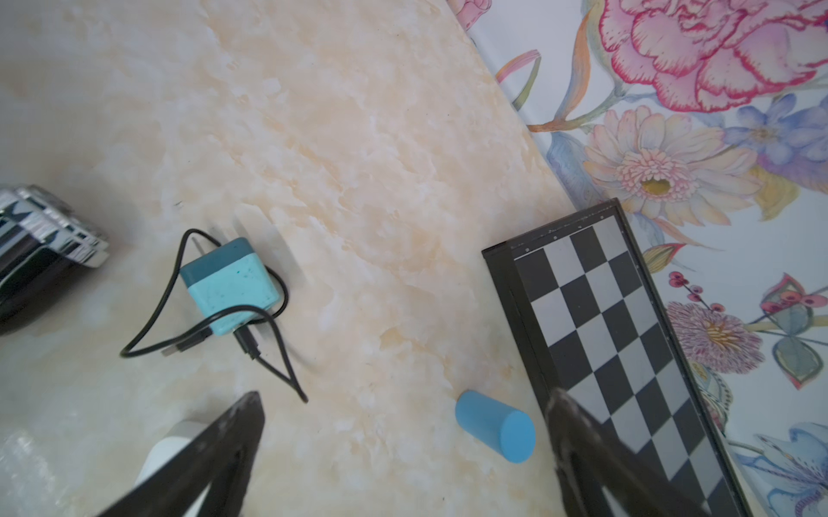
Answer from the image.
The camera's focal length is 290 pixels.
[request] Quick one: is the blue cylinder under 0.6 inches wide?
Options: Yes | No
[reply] No
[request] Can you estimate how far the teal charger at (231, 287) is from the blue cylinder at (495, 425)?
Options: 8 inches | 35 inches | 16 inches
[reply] 8 inches
